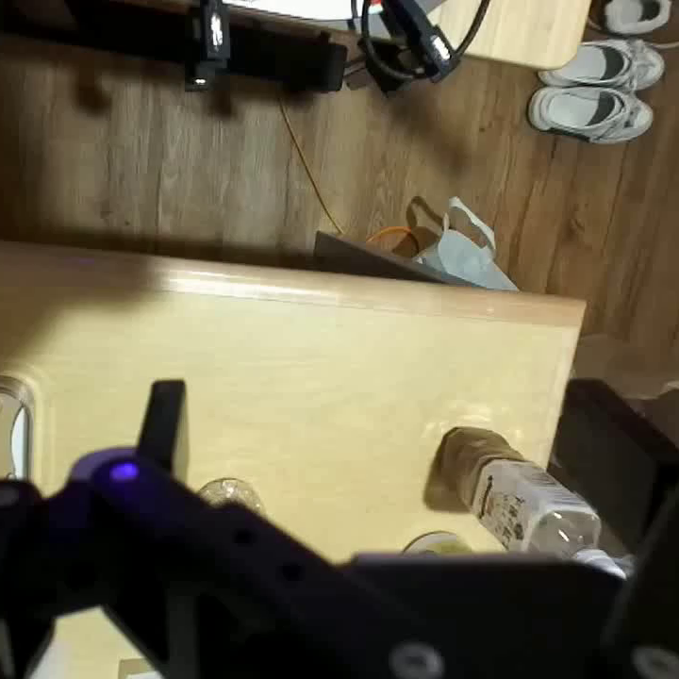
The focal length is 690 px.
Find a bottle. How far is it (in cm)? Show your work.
Pixel: (532, 512)
Opposite edges: (493, 533), (542, 470)
Apparent size = sqrt((542 - 493)^2 + (533 - 470)^2) = 80 px
True size ≈ 6.6 cm
Depth = focal length * true size / apparent size = 690 * 6.6 / 80 = 56.9 cm
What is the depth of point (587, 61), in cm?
133.1
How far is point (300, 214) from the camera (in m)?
1.38
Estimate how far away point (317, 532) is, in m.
0.68
